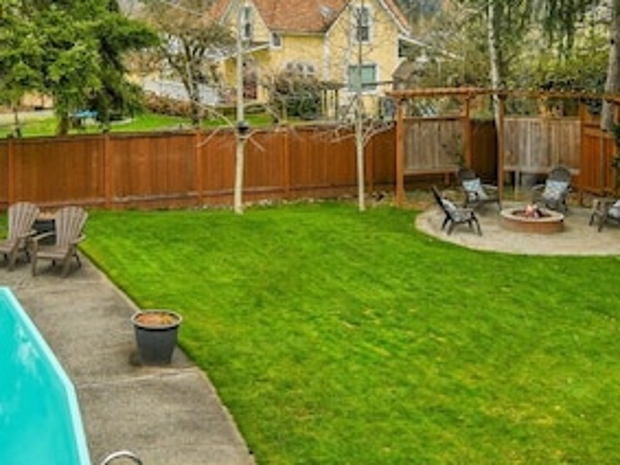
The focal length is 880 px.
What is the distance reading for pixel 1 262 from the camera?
14017mm

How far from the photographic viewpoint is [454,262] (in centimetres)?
1413

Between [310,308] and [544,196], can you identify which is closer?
[310,308]

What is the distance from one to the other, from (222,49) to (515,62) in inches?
528

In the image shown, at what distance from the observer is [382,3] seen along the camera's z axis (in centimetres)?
4059

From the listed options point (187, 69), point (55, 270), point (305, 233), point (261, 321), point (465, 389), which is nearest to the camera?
point (465, 389)

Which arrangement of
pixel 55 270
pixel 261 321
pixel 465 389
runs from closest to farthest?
pixel 465 389 → pixel 261 321 → pixel 55 270

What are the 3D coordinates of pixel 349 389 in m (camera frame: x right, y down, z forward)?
(0.38, 1.55, 8.95)

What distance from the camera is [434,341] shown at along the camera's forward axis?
10.5m

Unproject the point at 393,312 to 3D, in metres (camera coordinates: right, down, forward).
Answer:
(1.07, 1.02, 11.56)

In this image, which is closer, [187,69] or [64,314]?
[64,314]

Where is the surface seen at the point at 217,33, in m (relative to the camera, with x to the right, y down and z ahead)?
(-3.38, -7.28, 31.58)

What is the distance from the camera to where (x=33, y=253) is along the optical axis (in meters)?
13.5

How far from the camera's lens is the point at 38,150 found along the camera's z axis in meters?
17.9

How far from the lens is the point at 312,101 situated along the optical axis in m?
33.7

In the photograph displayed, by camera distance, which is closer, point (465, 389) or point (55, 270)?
point (465, 389)

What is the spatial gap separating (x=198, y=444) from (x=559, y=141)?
44.6ft

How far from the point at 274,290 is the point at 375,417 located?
439 centimetres

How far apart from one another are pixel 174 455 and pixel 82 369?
93.9 inches

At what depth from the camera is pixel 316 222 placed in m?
16.9

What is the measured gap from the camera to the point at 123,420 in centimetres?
813

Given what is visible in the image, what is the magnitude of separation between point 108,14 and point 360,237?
6.73 m

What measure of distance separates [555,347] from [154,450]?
5.02 meters
